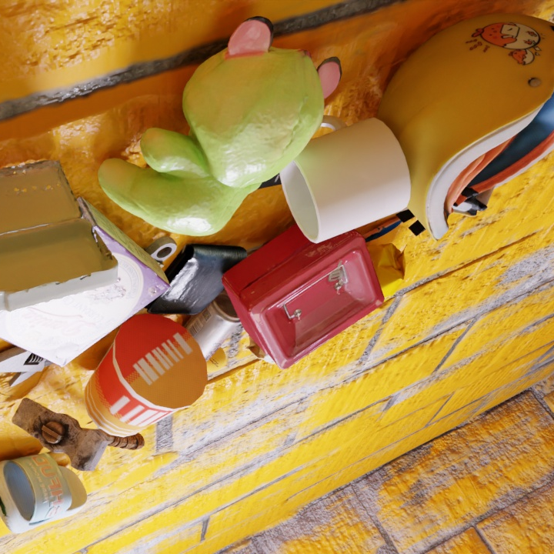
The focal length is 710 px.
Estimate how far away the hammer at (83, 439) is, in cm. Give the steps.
Opposite edges: (18, 407), (141, 446)
Real size across the view ~ 18.3 cm
Apparent size = sqrt((141 - 18)**2 + (446 - 407)**2) = 129 px
Distance = focal length * real size / apparent size = 710 * 18.3 / 129 = 100.7 cm
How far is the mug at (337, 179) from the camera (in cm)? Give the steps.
Opposite edges: (286, 202), (404, 157)
Real size across the view ~ 11.9 cm
Apparent size = sqrt((404 - 286)**2 + (202 - 157)**2) = 126 px
Distance = focal length * real size / apparent size = 710 * 11.9 / 126 = 67.1 cm
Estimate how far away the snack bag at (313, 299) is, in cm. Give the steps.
Opposite edges: (244, 328), (367, 245)
Real size across the view ~ 20.6 cm
Apparent size = sqrt((367 - 244)**2 + (328 - 245)**2) = 148 px
Distance = focal length * real size / apparent size = 710 * 20.6 / 148 = 98.8 cm
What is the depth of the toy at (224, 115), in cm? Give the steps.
Opposite edges: (335, 56), (161, 229)
Real size across the view ~ 20.2 cm
Apparent size = sqrt((335 - 161)**2 + (229 - 56)**2) = 245 px
Distance = focal length * real size / apparent size = 710 * 20.2 / 245 = 58.5 cm
